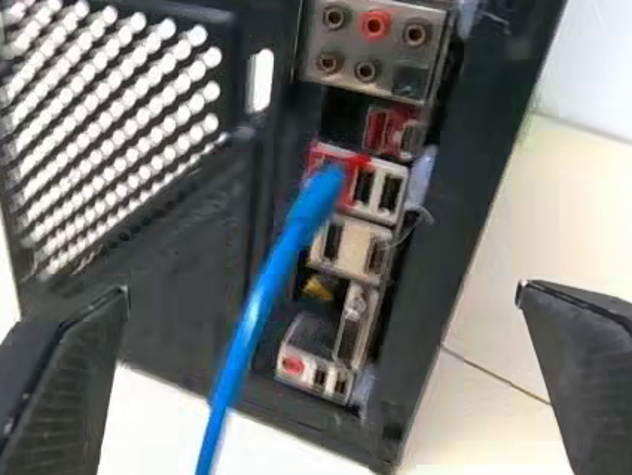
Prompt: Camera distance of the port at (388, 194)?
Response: About 6.8in

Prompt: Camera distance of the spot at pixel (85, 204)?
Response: About 8.2in

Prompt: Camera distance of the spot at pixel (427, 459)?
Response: About 9.6in

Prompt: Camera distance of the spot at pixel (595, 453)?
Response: About 3.3in

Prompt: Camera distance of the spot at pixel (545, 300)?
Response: About 3.9in

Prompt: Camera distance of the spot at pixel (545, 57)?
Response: About 5.5in

